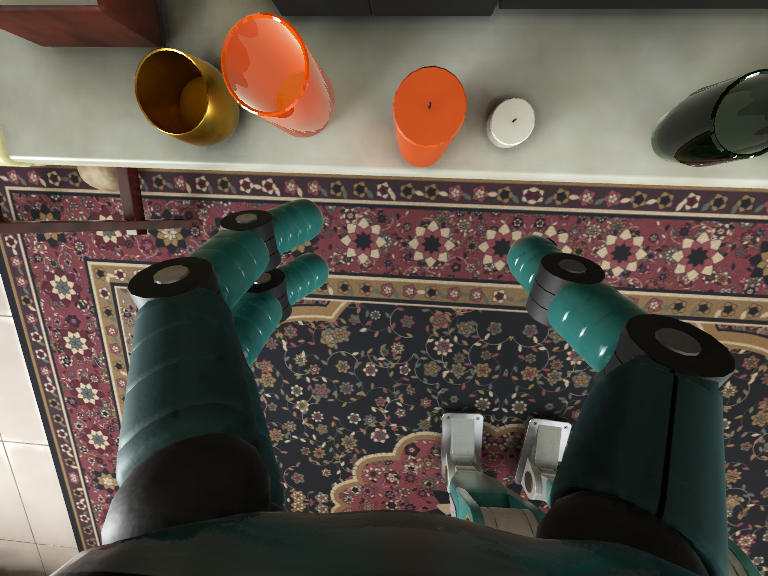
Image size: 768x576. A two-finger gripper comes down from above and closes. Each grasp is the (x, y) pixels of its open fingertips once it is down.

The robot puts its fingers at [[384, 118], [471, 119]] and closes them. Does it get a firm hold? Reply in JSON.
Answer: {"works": true}

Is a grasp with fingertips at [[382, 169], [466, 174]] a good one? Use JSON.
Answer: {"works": false, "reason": "slips"}

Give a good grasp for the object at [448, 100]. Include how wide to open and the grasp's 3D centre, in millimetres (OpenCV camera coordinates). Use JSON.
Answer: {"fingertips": [[378, 108], [476, 127]], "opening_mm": 65, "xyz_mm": [29, -112, 210]}

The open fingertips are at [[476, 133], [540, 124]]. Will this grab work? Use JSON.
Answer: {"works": true}

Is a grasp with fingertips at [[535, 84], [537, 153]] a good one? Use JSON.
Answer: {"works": false, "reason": "slips"}

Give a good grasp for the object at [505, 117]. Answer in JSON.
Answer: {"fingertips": [[489, 96], [526, 153]]}

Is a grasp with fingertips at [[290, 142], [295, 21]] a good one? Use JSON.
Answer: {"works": true}

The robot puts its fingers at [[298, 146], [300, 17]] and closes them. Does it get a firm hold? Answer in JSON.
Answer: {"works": true}

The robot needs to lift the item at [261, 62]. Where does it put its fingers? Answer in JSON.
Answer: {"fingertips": [[252, 128], [315, 34]]}

